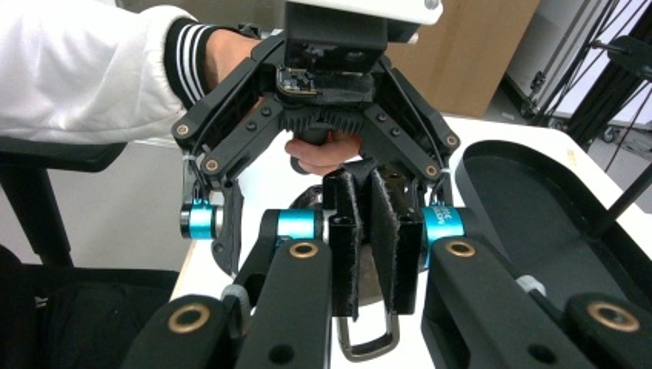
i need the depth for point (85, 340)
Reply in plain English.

From where the picture was taken, point (85, 340) is about 377 mm away.

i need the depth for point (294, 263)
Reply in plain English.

From where the picture was taken, point (294, 263) is about 68 mm away.

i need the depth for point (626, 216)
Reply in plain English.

From where the picture was taken, point (626, 216) is about 448 mm away.

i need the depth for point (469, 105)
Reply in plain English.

From where the picture was taken, point (469, 105) is about 2180 mm away.

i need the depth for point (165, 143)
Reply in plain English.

From where the picture was taken, point (165, 143) is about 1565 mm away.

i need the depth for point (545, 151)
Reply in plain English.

From where the picture was taken, point (545, 151) is about 558 mm away.

